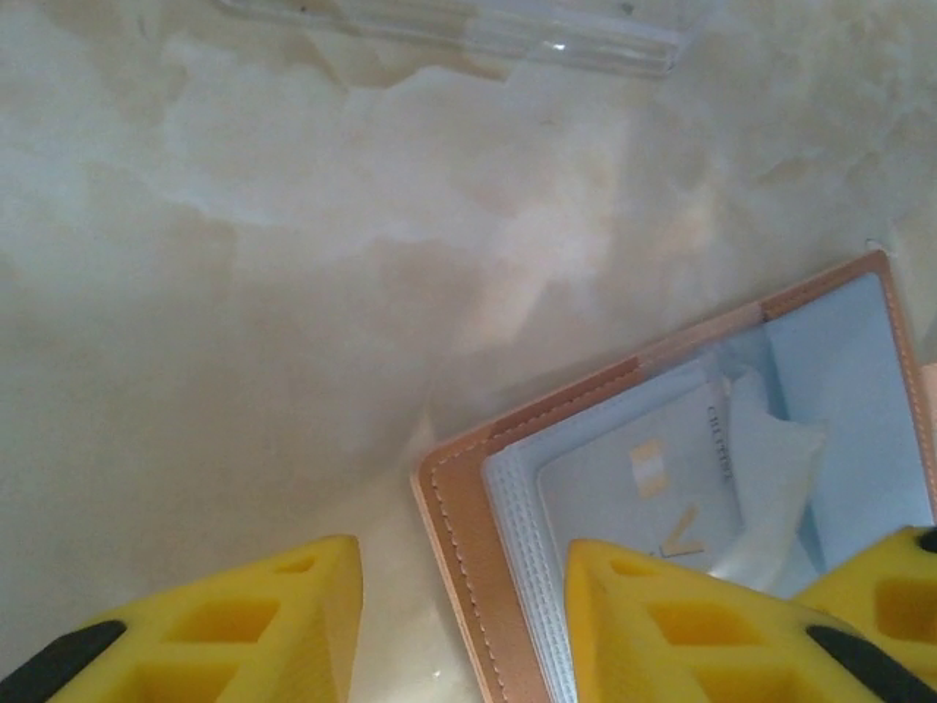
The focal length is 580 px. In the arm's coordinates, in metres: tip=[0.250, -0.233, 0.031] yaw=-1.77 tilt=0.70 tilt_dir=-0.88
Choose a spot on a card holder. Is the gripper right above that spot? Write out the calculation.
Card holder: at (457, 530)
Spot straight below the gripper: (421, 543)
Error right in the picture ≈ 0.007 m
Error up in the picture ≈ 0.001 m
Picture right, in the arm's axes = (cos(yaw), sin(yaw)) = (cos(-1.77), sin(-1.77)) = (-0.198, -0.980)
Picture up, in the arm's axes = (-sin(yaw), cos(yaw)) = (0.980, -0.198)
Move = error right × picture right + error up × picture up = 0.007 × (-0.198, -0.980) + 0.001 × (0.980, -0.198) = (0.000, -0.007) m
Goal = tip + move = (0.250, -0.233) + (0.000, -0.007) = (0.250, -0.240) m
Distance to move = √(0.000² + (-0.007)²) = 0.007 m
Lined up (within 0.02 m)? 0.007 < 0.02, so yes
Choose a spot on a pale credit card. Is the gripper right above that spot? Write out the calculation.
Pale credit card: at (643, 491)
Spot straight below the gripper: (421, 543)
Error right in the picture ≈ 0.047 m
Error up in the picture ≈ 0.008 m
Picture right, in the arm's axes = (cos(yaw), sin(yaw)) = (cos(-1.77), sin(-1.77)) = (-0.198, -0.980)
Picture up, in the arm's axes = (-sin(yaw), cos(yaw)) = (0.980, -0.198)
Move = error right × picture right + error up × picture up = 0.047 × (-0.198, -0.980) + 0.008 × (0.980, -0.198) = (-0.001, -0.048) m
Goal = tip + move = (0.250, -0.233) + (-0.001, -0.048) = (0.249, -0.281) m
Distance to move = √((-0.001)² + (-0.048)²) = 0.048 m
Lined up (within 0.02 m)? 0.048 ≥ 0.02, so no
